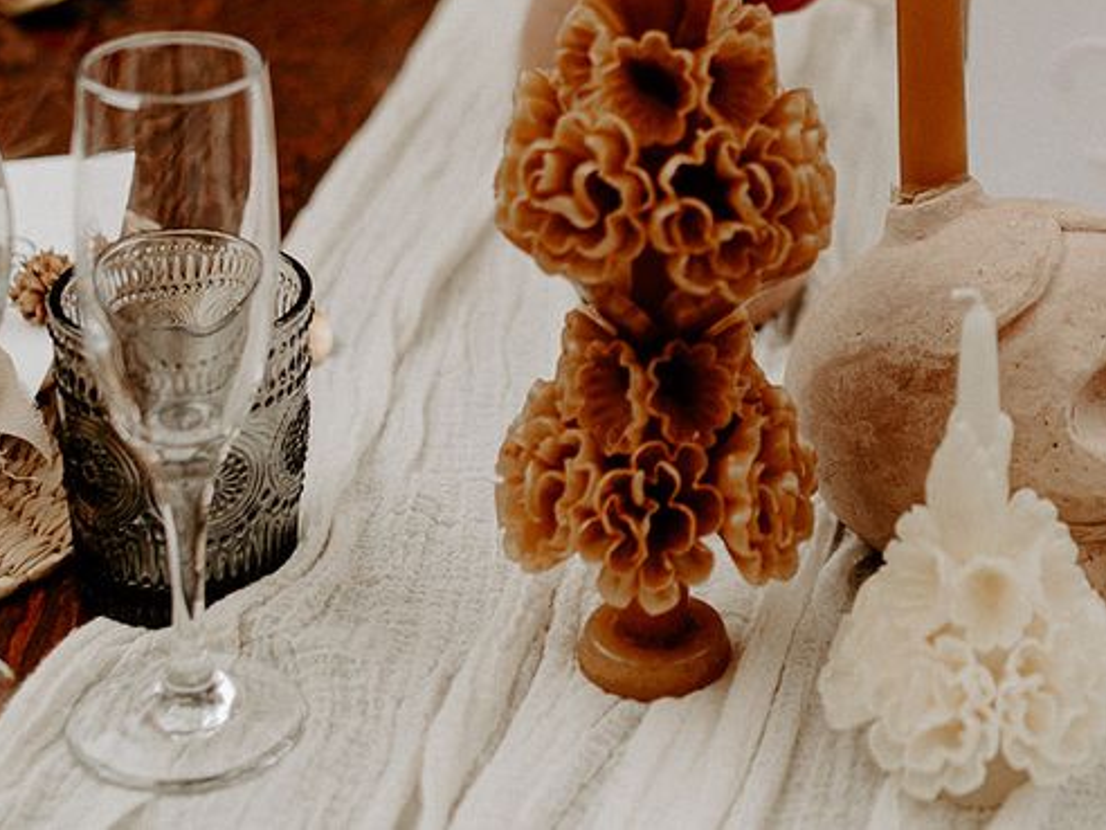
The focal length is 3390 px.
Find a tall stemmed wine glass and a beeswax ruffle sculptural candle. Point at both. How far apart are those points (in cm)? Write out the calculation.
Tall stemmed wine glass: pixel (180, 370), depth ≈ 81.0 cm
Beeswax ruffle sculptural candle: pixel (659, 286), depth ≈ 80.6 cm
Offset in the image plane ≈ 11.6 cm
Depth offset = 81.0 − 80.6 = 0.4 cm
Distance = √(offset in the image plane² + depth offset²) = √(11.6² + 0.4²) = 11.6 cm
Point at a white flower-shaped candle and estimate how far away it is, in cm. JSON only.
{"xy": [981, 624], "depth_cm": 77.8}
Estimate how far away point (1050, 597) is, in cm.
78.3
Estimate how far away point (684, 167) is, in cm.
78.7
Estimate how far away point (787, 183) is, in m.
0.788
